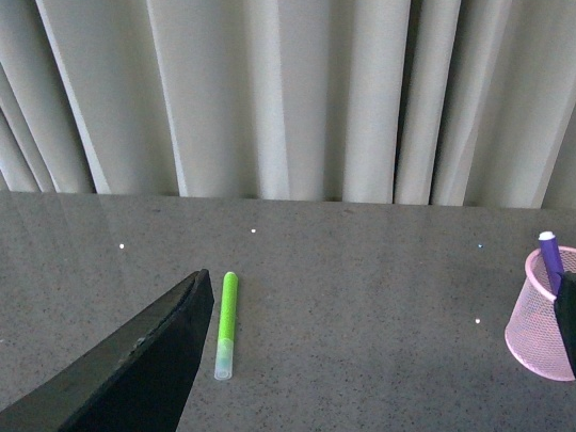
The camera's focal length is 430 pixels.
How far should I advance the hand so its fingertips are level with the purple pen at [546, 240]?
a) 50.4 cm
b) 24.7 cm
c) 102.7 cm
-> b
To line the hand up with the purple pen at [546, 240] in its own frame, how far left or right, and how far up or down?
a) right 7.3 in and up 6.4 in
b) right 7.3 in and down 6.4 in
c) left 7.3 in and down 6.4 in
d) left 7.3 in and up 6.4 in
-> b
